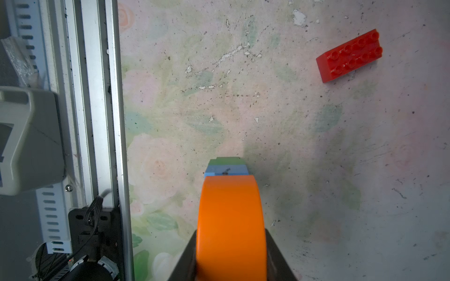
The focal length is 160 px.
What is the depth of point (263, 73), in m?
0.215
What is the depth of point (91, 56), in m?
0.209
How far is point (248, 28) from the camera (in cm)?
20.7
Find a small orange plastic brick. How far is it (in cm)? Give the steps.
Pixel: (357, 53)
Edges: (344, 43), (356, 68)
Span in the image = √((356 - 344)² + (68 - 43)²) = 28 px
Physical span ≈ 3.2 cm
Distance from the camera = focal length · physical span / span in the image = 160 · 3.2 / 28 = 18.3 cm
